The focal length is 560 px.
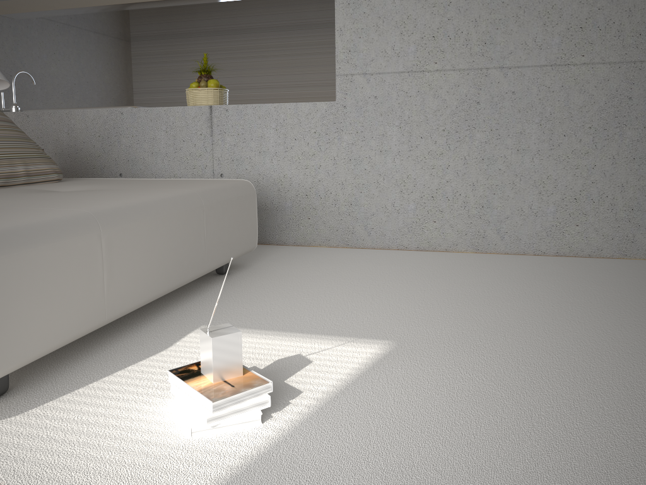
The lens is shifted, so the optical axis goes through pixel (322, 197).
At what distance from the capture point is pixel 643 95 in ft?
10.9

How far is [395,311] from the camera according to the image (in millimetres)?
2459

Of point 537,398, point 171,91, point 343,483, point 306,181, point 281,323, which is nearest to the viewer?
point 343,483

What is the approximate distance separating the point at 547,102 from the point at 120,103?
6816 mm

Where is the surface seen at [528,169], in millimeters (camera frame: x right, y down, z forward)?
(1303, -179, 3527)

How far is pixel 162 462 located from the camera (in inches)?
52.2

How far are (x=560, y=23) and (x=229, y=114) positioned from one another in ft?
7.42

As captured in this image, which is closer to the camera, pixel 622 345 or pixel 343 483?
pixel 343 483

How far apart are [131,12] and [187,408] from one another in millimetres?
8389

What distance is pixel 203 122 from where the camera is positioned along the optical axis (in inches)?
161

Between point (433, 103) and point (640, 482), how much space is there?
272cm

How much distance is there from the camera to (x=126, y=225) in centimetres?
213

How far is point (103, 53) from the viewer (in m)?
8.11

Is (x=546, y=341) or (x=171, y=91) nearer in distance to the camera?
(x=546, y=341)

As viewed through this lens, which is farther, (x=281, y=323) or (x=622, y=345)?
(x=281, y=323)

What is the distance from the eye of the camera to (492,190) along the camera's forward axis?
3.60 m

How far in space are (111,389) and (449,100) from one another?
2.69 m

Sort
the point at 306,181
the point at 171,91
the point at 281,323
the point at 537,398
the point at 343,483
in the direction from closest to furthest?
the point at 343,483
the point at 537,398
the point at 281,323
the point at 306,181
the point at 171,91

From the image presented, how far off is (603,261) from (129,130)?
3.42 meters

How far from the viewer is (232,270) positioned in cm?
326

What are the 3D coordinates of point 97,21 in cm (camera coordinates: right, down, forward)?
(-323, -252, 799)

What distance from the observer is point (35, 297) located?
1.69 meters

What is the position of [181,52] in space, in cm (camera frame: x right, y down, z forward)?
(-217, -223, 854)
